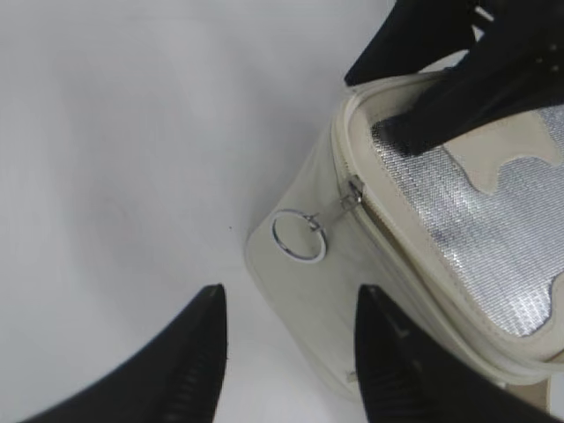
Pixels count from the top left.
How far is the spot at (x=467, y=248) from me, looking through this camera? Answer in cm. Roughly is fine. Don't use digits. Answer: Eighteen centimetres
Estimate the distance from the camera to the spot at (x=506, y=97). Answer in cm. Roughly is fine. Don't use digits. Answer: Seventeen centimetres
which one closer to camera, the spot at (x=302, y=41) or the spot at (x=469, y=219)? Answer: The spot at (x=469, y=219)
Order the spot at (x=191, y=19) and the spot at (x=106, y=352) by distance to the camera: which is closest? Answer: The spot at (x=106, y=352)
Tell me the distance from the camera to the spot at (x=396, y=118). Answer in cm. Roughly is fine. Don't use digits. Answer: Twenty centimetres
Measure how far the spot at (x=396, y=118) and the spot at (x=106, y=352) are from each other. Answer in cm. Roughly is fine. Don't use digits. Answer: Twenty centimetres
